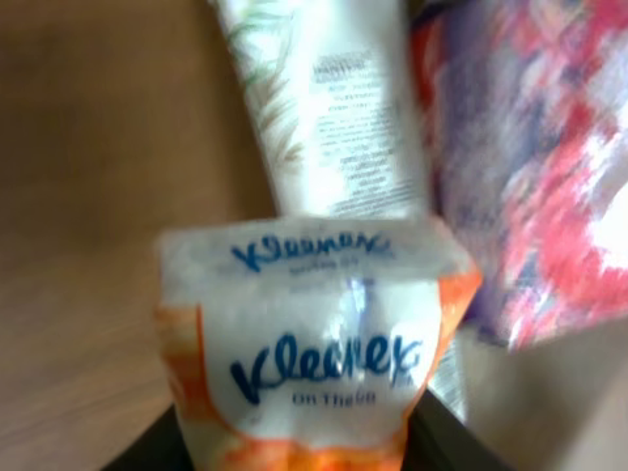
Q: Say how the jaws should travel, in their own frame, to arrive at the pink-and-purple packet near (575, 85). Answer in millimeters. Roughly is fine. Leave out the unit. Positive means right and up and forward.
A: (86, 56, 73)
